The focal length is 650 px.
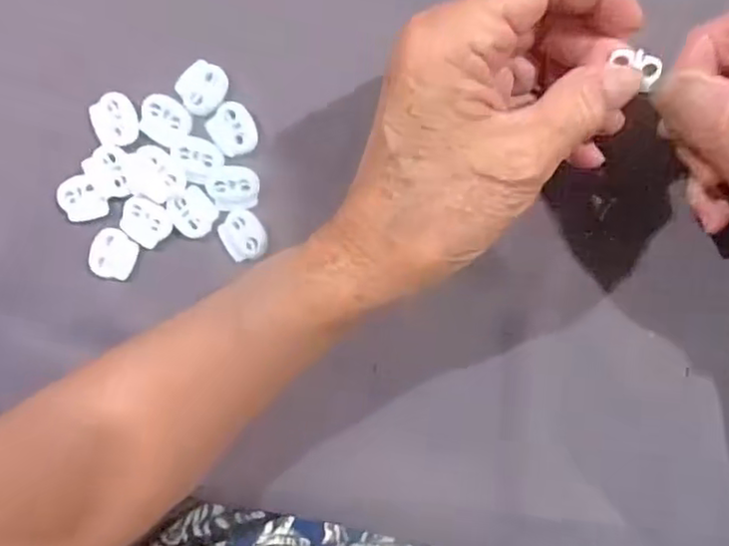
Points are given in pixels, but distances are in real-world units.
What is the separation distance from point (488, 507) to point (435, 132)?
182mm

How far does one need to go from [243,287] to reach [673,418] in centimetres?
19.6

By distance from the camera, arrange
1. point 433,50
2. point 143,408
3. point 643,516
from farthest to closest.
point 643,516 > point 143,408 > point 433,50

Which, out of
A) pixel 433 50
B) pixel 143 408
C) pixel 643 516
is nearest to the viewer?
pixel 433 50

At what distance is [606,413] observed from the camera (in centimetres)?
28.2

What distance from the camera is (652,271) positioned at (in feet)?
0.906

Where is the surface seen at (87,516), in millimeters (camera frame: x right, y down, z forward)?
(-106, 95, 253)

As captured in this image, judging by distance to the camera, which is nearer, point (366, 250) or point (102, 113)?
point (366, 250)

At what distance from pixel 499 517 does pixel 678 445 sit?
8.9cm

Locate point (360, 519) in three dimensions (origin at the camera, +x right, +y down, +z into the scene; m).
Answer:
(-0.002, 0.120, 0.308)

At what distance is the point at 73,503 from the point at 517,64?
233 mm

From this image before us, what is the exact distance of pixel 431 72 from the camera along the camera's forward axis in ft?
0.677

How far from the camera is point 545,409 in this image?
28.8cm

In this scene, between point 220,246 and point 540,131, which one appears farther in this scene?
point 220,246

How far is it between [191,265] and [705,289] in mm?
229

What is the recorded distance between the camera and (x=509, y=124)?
21.1 centimetres

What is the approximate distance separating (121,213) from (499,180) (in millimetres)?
178

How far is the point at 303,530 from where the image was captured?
314 millimetres

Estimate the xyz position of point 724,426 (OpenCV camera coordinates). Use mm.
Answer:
(164, 69, 277)

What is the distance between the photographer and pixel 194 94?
0.971 ft

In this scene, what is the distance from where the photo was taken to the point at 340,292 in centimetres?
22.2

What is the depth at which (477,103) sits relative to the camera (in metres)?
0.210
